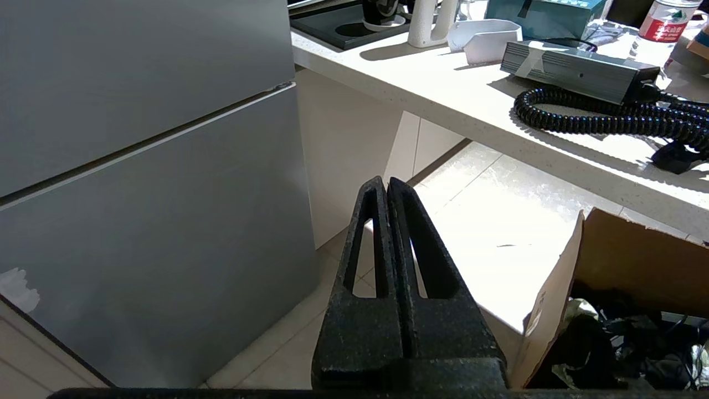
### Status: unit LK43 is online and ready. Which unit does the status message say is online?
LK43

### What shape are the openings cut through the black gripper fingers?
Long and tapered, roughly triangular

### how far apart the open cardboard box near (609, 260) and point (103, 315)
approximately 104.6 centimetres

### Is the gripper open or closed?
Closed

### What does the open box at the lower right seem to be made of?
Cardboard

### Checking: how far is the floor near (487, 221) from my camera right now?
approximately 122.9 centimetres

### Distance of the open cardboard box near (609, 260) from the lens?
approximately 82.2 centimetres

